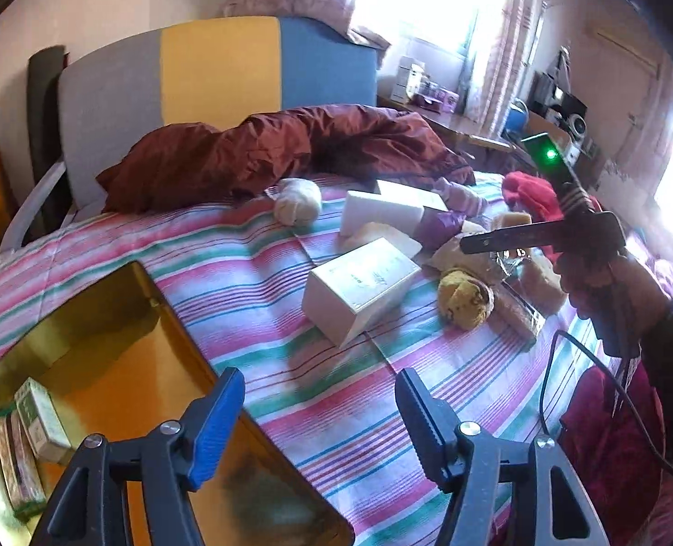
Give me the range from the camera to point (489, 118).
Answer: 125.5 cm
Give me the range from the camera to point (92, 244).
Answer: 27.5 cm
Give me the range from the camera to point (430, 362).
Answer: 23.7 cm
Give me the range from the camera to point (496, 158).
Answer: 124.4 cm
